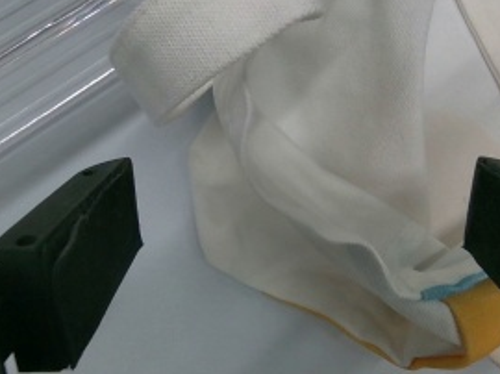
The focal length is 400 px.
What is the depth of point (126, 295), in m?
0.18
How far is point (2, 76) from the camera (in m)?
0.18
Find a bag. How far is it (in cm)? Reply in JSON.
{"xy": [339, 143], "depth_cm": 15.5}
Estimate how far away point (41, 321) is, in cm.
6.3
